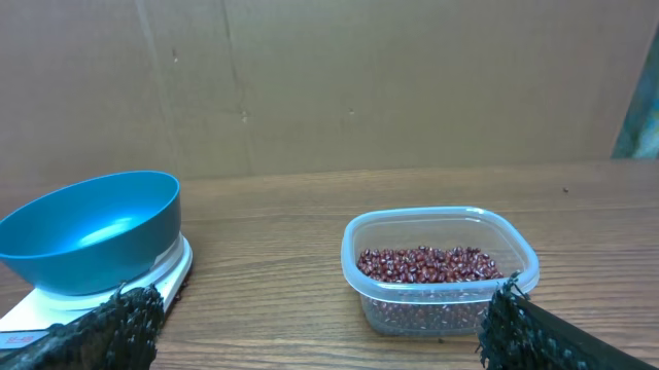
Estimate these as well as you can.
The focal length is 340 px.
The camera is twenty-six centimetres above the work surface.
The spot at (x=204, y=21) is twenty-seven centimetres above the work surface.
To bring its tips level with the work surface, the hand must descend eighteen centimetres.
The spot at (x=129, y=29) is twenty-seven centimetres above the work surface.
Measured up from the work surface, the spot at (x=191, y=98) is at fifteen centimetres.
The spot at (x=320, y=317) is zero centimetres above the work surface.
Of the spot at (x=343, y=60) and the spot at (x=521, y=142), the spot at (x=343, y=60) is higher.
